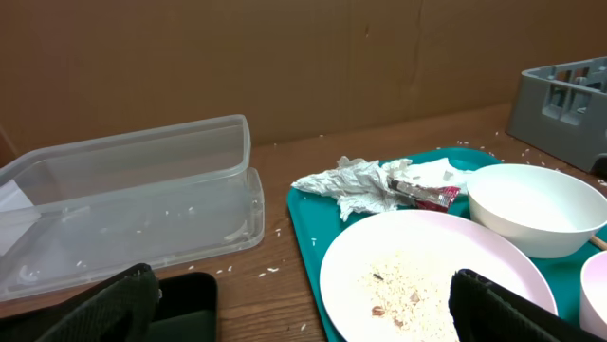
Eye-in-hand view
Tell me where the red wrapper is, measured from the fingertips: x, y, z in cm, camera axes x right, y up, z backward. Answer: [14.2, 0.4, -24.9]
